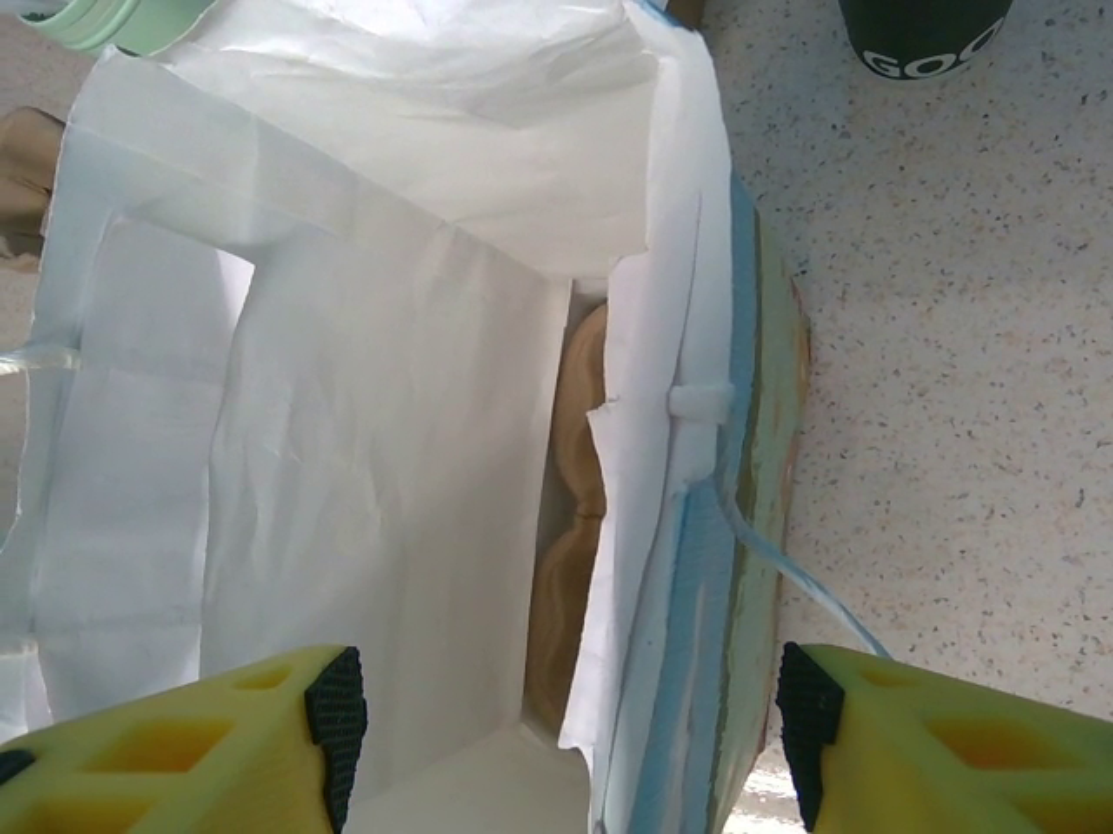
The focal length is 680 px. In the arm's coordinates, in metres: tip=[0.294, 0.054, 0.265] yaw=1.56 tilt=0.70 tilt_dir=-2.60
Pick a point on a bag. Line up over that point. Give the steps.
Bag: pixel (348, 383)
Where the gripper would land: (786, 554)
Offset right in the image ≈ -0.115 m
Offset up in the image ≈ 0.065 m
Image right, in the arm's axes = (cos(yaw), sin(yaw)) = (cos(1.56), sin(1.56)) = (0.011, 1.000)
Image up, in the arm's axes = (-sin(yaw), cos(yaw)) = (-1.000, 0.011)
Move = offset right · image right + offset up · image up = -0.115 · (0.011, 1.000) + 0.065 · (-1.000, 0.011) = (-0.066, -0.114) m
New position = tip + move = (0.294, 0.054) + (-0.066, -0.114) = (0.228, -0.060) m
Length of the move = √((-0.066)² + (-0.114)²) = 0.132 m
Lined up before moving (within 0.02 m)? 0.132 ≥ 0.02, so no
